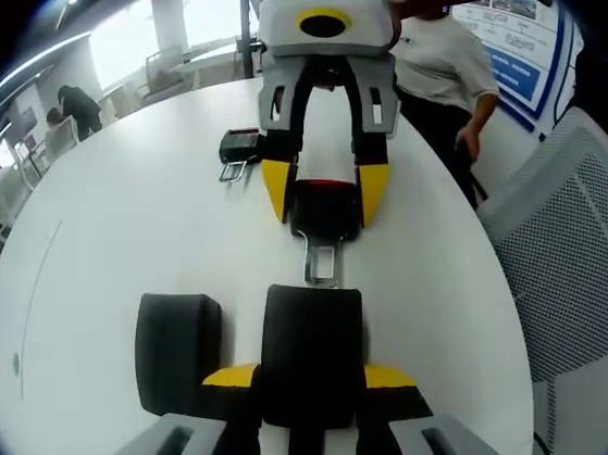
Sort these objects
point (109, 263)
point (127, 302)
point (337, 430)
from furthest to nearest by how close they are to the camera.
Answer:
point (109, 263) → point (127, 302) → point (337, 430)

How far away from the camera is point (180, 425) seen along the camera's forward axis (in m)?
0.044

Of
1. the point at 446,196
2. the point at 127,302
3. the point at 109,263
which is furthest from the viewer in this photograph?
the point at 446,196

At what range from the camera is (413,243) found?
6.62 inches

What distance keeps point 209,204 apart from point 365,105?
0.155 metres

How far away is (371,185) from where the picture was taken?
0.156m

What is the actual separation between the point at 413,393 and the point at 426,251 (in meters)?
0.122

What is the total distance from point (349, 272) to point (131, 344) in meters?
0.169

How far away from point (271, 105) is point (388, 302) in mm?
160

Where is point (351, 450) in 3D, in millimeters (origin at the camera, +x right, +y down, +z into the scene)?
(27, 120, 79)

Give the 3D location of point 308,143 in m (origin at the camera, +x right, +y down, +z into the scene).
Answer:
(0.005, -0.099, 0.260)

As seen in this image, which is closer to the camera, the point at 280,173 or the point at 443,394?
the point at 443,394

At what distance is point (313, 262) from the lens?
0.157m

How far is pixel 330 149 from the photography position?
0.253m

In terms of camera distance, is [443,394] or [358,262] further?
[358,262]

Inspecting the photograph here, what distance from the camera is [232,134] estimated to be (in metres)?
0.235

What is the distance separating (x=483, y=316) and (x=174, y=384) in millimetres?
208

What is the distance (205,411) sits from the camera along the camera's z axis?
0.055 meters

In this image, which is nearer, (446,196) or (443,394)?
(443,394)

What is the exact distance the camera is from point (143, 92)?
70.70 inches

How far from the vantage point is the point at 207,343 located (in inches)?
4.14

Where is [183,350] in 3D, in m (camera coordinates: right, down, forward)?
(-0.063, 0.061, 0.094)

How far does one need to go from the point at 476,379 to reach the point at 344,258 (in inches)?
5.25
